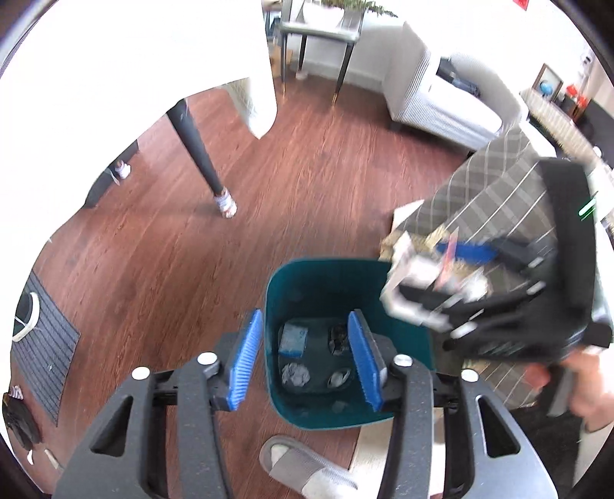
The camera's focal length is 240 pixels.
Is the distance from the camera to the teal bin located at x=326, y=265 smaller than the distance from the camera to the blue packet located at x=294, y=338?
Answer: yes
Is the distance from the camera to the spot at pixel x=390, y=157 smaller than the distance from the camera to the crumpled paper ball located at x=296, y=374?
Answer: no
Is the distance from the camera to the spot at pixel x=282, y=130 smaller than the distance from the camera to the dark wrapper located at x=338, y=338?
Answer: no
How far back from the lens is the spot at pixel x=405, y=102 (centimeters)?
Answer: ~83.2 centimeters
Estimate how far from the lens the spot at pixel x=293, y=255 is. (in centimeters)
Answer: ~63.9 centimeters
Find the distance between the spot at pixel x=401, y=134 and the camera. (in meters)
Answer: ~1.045 meters
